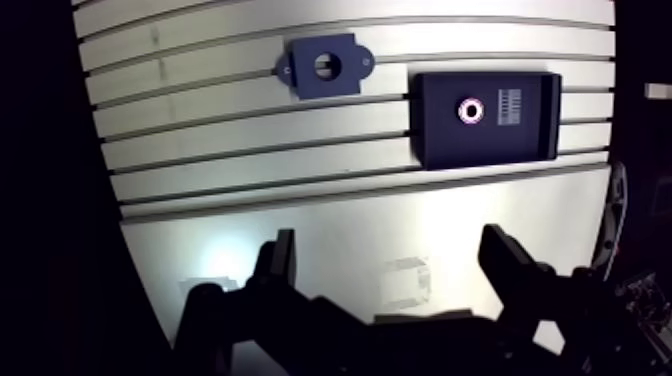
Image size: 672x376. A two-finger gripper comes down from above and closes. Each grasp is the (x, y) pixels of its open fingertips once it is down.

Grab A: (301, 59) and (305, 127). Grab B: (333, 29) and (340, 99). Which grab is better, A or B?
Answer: B

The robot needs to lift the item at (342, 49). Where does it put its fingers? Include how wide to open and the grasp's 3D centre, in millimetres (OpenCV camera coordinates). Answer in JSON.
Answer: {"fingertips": [[330, 29], [338, 100]], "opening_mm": 90, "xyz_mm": [16, -155, 452]}

